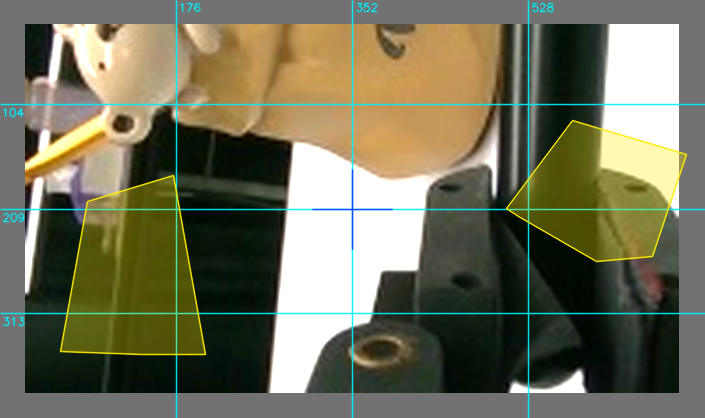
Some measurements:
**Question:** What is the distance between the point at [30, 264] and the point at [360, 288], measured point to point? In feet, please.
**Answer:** The distance is about 4.5 feet.

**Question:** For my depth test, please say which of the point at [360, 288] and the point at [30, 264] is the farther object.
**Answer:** It would be the point at [30, 264].

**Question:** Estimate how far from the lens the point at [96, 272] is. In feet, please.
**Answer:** About 5.2 feet.

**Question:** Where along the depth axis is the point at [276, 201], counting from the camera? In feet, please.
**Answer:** Depth: 5.6 feet.

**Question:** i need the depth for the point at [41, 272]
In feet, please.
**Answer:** 5.0 feet from the camera.

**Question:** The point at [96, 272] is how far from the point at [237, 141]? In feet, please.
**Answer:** They're about 1.2 feet apart.

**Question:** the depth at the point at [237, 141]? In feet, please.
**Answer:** About 5.5 feet.

